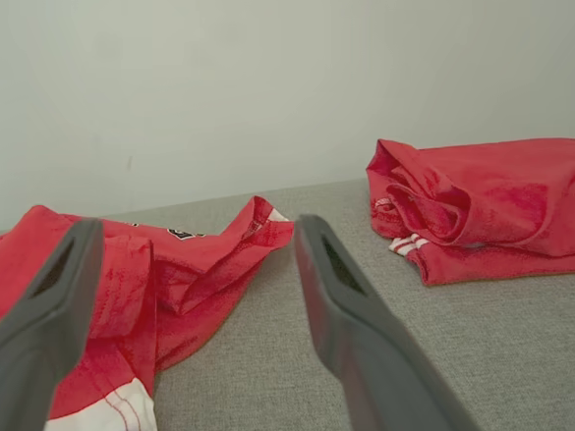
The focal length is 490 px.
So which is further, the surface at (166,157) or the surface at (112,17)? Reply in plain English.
The surface at (166,157) is the more distant one.

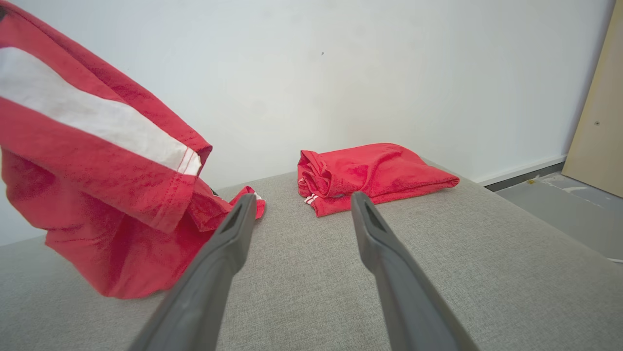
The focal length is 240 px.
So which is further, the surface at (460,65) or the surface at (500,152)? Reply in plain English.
The surface at (500,152) is the more distant one.

